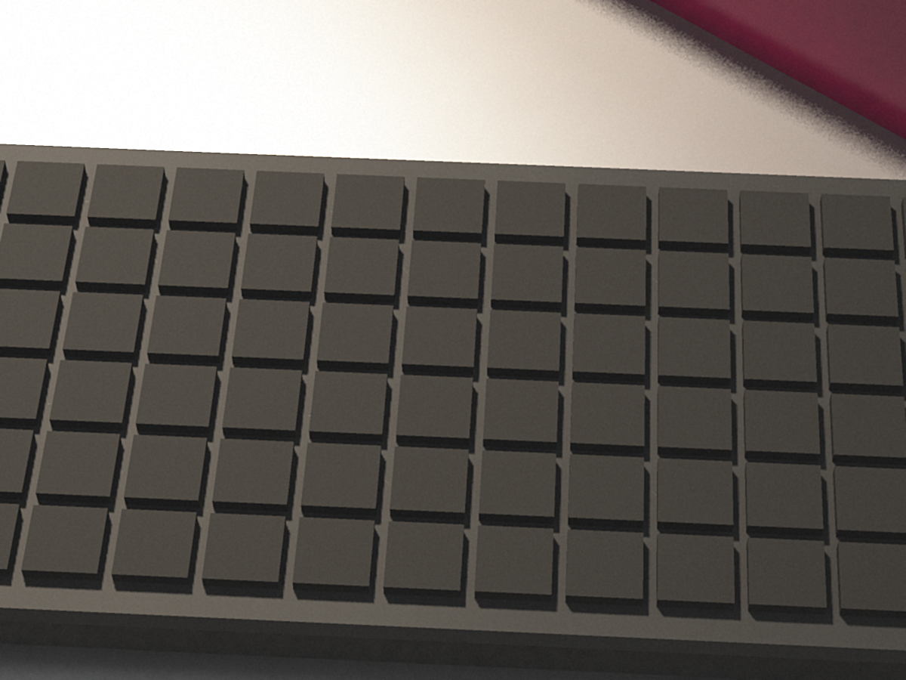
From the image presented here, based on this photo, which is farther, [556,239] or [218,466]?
[556,239]

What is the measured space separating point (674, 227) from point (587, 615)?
0.104m

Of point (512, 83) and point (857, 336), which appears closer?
point (857, 336)

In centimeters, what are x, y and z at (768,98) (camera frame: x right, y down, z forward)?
(7.9, -6.1, 59.3)

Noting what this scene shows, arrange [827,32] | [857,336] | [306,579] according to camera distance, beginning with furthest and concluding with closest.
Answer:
1. [827,32]
2. [857,336]
3. [306,579]

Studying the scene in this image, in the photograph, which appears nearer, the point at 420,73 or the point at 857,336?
the point at 857,336

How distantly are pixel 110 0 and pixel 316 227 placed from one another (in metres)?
0.107

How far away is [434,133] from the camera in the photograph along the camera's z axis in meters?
0.586

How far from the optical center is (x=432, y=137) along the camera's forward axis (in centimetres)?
58.6

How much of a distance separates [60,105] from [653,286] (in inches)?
6.32

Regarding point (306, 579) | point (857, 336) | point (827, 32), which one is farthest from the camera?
point (827, 32)

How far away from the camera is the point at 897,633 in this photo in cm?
48.8

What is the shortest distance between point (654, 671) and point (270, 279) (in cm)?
12.6

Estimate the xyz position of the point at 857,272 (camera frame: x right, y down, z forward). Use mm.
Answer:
(92, -15, 539)

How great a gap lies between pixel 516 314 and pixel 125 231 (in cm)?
9.3

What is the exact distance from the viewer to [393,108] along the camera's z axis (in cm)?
59.1

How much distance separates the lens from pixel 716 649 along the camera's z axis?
0.487 m

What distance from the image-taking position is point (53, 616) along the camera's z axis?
49.1cm

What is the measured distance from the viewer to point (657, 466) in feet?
1.677

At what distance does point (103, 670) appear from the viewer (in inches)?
19.63

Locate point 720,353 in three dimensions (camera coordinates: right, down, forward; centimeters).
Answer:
(6.0, 0.3, 52.6)

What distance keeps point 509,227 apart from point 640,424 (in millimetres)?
62

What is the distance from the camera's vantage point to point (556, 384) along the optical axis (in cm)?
52.1
